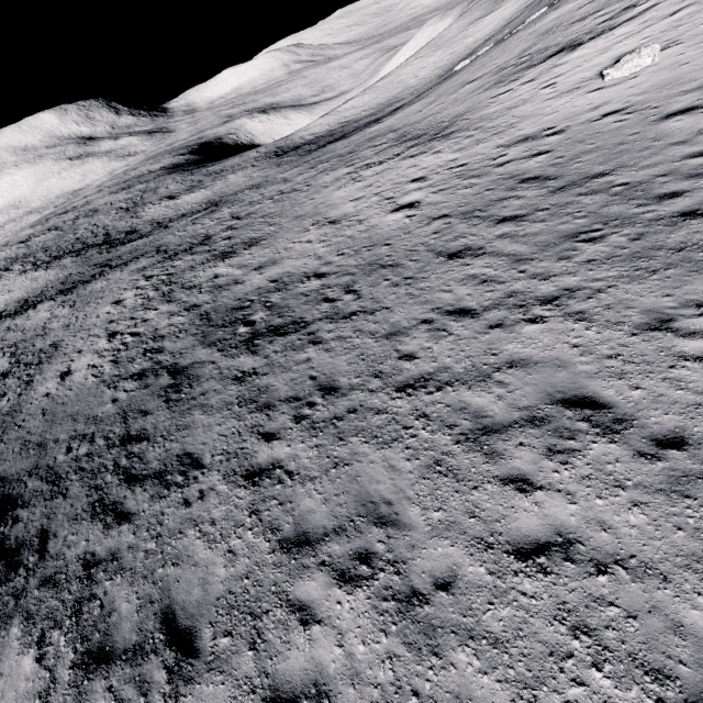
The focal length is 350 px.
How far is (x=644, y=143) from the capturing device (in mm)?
11484

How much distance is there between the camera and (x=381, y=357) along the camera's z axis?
31.5ft

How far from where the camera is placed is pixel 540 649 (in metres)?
4.41

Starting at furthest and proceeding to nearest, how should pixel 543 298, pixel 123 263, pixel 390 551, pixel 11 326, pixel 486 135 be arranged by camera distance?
1. pixel 123 263
2. pixel 11 326
3. pixel 486 135
4. pixel 543 298
5. pixel 390 551

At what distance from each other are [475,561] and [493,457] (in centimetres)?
179

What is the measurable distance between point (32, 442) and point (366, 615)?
14633mm

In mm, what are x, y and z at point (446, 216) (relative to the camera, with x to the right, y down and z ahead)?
(3803, -5386, 14070)

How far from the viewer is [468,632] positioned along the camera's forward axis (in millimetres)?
4789

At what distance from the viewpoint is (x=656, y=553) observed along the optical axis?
463 cm

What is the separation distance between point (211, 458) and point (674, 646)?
356 inches

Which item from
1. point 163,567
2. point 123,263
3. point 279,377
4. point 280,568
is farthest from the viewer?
point 123,263

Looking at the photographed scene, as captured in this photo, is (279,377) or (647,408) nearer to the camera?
(647,408)

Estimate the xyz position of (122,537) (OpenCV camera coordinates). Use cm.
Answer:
(-543, 441, 833)

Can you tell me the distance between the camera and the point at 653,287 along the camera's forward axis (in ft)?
24.9

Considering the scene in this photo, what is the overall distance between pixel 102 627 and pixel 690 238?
14955mm

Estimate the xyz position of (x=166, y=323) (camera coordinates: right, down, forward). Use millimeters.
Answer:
(-9289, -1406, 17641)

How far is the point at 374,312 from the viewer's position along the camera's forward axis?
11.4 m

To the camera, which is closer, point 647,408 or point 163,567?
point 647,408

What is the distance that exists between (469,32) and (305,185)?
5535 cm

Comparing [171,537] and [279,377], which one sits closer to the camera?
[171,537]

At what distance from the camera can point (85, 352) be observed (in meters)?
18.6

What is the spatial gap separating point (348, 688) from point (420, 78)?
7412cm

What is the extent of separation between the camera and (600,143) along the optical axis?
501 inches
